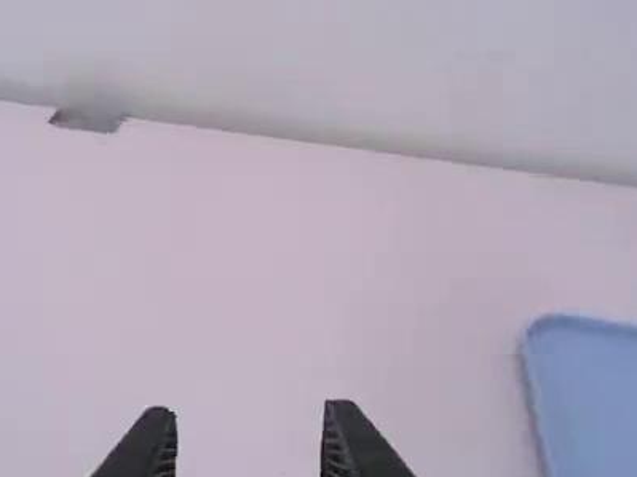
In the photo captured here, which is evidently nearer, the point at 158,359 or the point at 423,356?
the point at 158,359

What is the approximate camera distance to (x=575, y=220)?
54.1cm

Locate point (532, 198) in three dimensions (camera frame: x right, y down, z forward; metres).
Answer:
(0.182, -0.035, 0.558)

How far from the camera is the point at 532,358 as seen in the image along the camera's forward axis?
41.0 cm

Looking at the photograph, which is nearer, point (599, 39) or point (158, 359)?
point (158, 359)

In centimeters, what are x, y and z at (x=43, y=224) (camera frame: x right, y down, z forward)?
(-20.5, -1.0, 44.8)

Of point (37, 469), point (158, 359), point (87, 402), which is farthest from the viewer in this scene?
point (158, 359)

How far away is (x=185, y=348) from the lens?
383mm

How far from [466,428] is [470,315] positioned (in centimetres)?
9.1

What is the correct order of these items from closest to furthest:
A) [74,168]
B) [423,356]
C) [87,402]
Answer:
[87,402]
[423,356]
[74,168]

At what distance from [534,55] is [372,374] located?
0.31 meters

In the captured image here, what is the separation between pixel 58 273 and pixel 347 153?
0.913 feet

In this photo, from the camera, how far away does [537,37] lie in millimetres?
523

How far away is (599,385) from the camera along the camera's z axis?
405 mm

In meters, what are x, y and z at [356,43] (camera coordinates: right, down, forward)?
(0.032, -0.167, 0.536)

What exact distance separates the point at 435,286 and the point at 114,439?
24.0 centimetres

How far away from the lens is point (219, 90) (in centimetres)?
57.4

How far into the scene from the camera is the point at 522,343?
0.42 meters

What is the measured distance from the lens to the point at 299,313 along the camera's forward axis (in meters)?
0.42

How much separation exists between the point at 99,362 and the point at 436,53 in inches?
14.50

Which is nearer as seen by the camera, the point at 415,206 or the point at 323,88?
the point at 415,206

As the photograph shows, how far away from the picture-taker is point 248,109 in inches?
22.97

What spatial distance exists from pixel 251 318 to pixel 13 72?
0.37m
